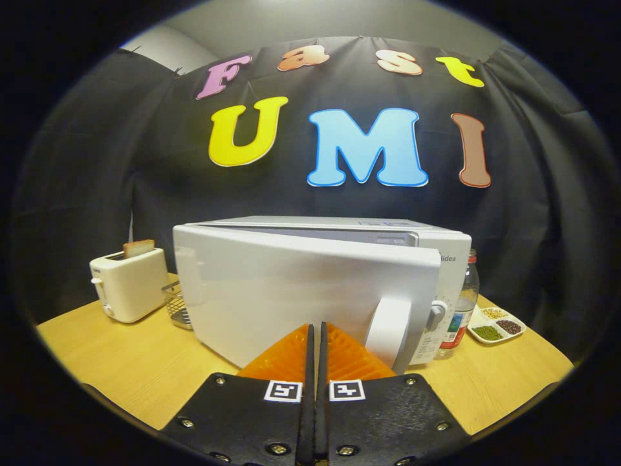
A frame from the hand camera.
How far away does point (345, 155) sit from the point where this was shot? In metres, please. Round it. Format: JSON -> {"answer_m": 0.56}
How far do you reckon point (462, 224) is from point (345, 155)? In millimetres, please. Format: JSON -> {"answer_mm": 425}
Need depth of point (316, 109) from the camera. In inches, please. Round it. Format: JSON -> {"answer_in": 23}
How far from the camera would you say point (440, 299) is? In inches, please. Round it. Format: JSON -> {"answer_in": 8}
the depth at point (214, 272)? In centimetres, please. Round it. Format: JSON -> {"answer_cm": 20}
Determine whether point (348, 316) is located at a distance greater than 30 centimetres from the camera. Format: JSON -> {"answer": false}
